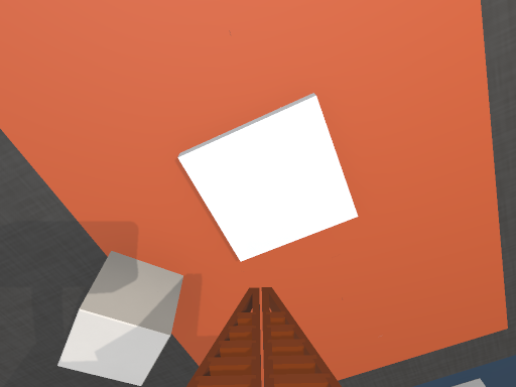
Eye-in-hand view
how far r the fingers from the tile located at [272, 178]
1: 8.5 cm
2: 4.1 cm
3: 2.0 cm
4: 17.4 cm
=> 1
Where's the cube located at [123, 320] relative to the claw, left or right?
1: left
2: right
=> 1
Vertical offset of the cube located at [123, 320] w.r.t. gripper axis, gripper frame.
1: 5.5 cm up
2: 5.5 cm down
=> 2
Tell me the gap between the fingertips and the spot at pixel [469, 2].
1: 18.2 cm
2: 8.4 cm
3: 39.2 cm
=> 1
How far would my fingertips travel in a straight line to get to the spot at pixel [45, 96]?
1: 48.2 cm
2: 15.9 cm
3: 27.7 cm
=> 2
